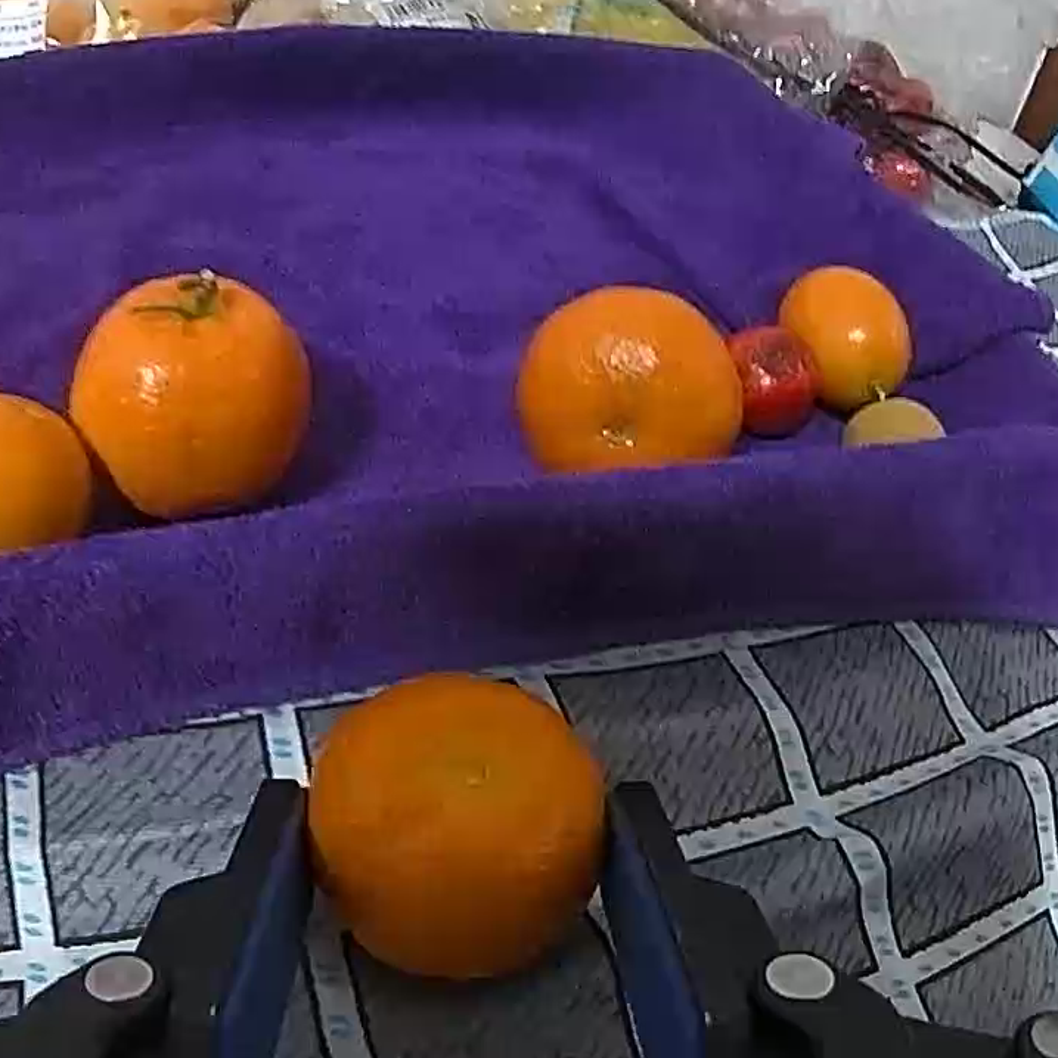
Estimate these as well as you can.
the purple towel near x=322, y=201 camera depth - 24 cm.
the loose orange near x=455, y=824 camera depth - 10 cm.
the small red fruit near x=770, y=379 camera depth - 19 cm.
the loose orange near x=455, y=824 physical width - 4 cm.
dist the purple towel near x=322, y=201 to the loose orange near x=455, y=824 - 19 cm.
